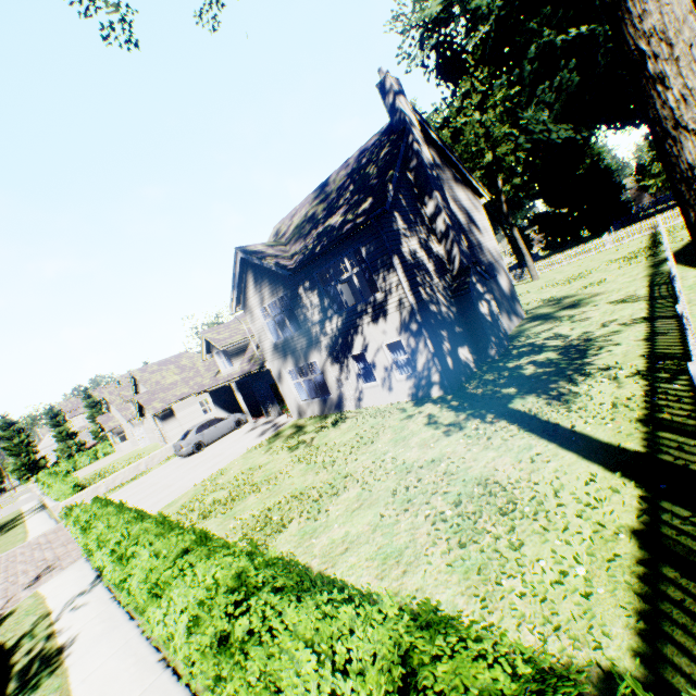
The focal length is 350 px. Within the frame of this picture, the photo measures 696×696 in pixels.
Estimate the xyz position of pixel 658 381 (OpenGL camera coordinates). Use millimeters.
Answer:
(6827, -729, -7652)

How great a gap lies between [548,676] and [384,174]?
13.6m

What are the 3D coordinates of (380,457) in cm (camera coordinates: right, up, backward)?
(92, -312, -993)

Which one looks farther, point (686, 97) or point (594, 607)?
point (594, 607)

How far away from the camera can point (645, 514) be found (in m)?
4.68

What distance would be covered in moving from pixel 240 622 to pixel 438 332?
11.0 metres

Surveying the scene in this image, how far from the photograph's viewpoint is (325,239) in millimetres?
13938

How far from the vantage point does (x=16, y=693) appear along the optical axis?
6.57 metres

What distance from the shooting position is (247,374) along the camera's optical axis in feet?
68.4

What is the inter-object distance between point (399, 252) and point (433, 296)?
219 cm

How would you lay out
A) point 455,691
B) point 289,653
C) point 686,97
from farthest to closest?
1. point 686,97
2. point 289,653
3. point 455,691

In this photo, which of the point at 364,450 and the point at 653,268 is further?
the point at 653,268

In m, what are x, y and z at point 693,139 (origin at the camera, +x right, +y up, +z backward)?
(2.97, 1.79, -2.99)

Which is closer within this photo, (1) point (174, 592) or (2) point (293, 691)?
(2) point (293, 691)

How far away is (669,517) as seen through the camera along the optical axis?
4441 mm

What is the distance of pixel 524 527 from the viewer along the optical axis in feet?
17.5

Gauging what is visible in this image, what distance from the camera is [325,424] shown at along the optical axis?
52.0 ft

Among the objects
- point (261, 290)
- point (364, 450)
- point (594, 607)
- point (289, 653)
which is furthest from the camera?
point (261, 290)

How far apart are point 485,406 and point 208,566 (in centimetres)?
823

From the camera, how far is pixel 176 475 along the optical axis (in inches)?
736

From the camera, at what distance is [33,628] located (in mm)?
8805

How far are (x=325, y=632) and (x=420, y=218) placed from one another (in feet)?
45.5

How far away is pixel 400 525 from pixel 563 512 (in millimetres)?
2805
